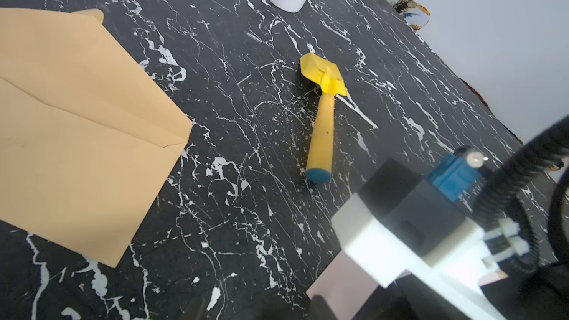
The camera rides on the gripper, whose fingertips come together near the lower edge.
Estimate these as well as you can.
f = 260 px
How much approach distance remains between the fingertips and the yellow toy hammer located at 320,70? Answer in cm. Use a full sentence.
Only counting the approach direction, the yellow toy hammer located at 320,70 is forward of the fingertip plane by 26.6 cm.
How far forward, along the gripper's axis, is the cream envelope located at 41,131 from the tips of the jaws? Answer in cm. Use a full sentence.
The along-axis distance from the fingertips to the cream envelope located at 41,131 works out to 12.2 cm.
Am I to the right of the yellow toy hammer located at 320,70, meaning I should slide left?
no
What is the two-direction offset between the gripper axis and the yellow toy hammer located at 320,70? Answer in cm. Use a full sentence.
It's 7.3 cm to the right and 4.2 cm up in the gripper's frame.
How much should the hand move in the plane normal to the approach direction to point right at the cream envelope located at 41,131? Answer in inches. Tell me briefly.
Shift 6.5 in to the left and 0.8 in up.
